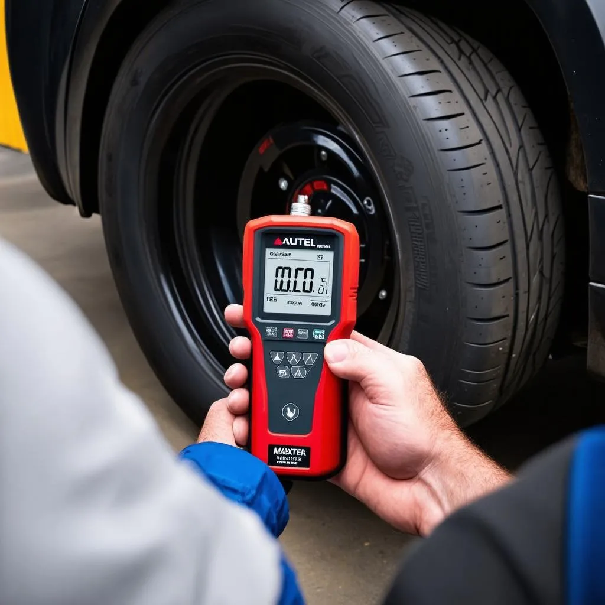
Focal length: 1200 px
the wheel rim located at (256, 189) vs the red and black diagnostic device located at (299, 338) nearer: red and black diagnostic device
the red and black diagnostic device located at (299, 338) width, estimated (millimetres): 77
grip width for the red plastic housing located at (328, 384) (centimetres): 7.8
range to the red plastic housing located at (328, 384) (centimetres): 93.7
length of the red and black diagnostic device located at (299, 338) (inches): 8.8
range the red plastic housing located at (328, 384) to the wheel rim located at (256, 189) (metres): 0.353
